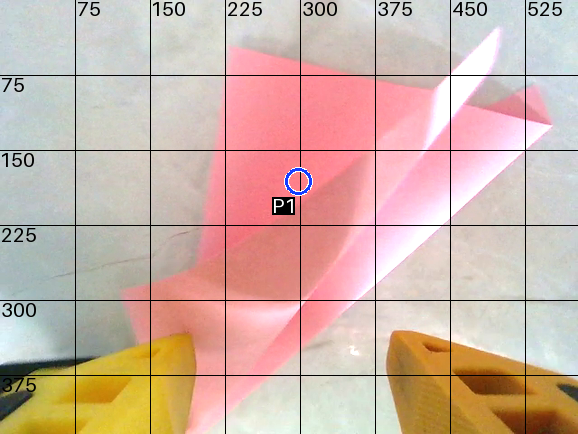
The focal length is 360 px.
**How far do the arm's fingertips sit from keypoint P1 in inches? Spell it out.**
Two inches.

